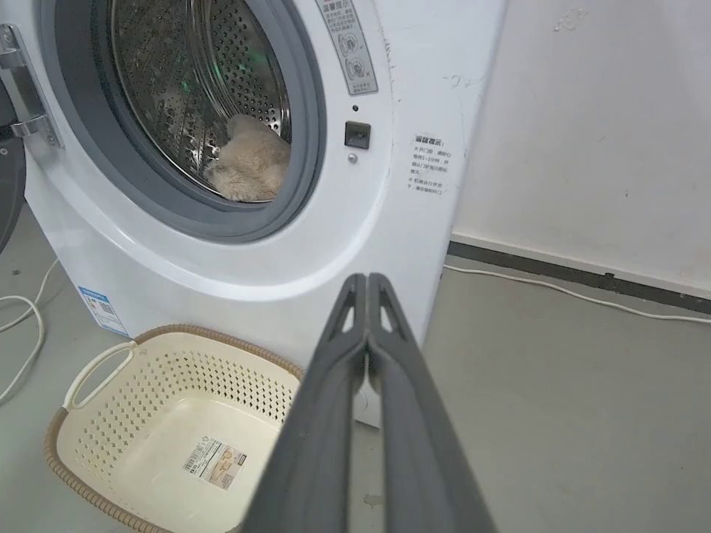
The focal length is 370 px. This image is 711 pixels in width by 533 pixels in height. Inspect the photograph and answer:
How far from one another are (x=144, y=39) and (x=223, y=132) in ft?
0.558

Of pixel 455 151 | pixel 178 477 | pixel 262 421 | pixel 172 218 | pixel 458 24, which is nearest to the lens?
pixel 458 24

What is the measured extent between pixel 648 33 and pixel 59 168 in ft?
3.062

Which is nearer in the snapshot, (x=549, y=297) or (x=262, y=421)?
(x=262, y=421)

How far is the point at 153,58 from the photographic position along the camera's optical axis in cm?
48.5

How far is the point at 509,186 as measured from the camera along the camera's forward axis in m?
0.812

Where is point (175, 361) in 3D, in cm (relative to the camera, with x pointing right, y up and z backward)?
(-29.5, -15.5, -59.0)

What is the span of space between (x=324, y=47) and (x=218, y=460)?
1.881 ft

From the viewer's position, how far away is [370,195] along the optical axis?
1.137ft

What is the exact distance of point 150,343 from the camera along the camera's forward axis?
1.830 ft

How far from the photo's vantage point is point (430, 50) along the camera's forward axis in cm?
24.5

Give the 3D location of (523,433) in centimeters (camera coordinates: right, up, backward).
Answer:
(28.6, -28.5, -61.2)

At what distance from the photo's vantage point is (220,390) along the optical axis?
0.619m

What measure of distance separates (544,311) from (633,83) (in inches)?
18.90

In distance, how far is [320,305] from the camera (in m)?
0.439

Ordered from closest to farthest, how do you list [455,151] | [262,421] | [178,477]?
[455,151] < [178,477] < [262,421]

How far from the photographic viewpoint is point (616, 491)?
1.776 ft

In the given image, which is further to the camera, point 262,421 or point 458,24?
point 262,421

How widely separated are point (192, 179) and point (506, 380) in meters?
0.653

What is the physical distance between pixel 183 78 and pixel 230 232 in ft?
0.893

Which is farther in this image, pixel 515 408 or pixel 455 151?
pixel 515 408

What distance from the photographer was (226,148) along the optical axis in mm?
553

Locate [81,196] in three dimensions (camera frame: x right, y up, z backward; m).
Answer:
(-0.384, 0.098, -0.500)
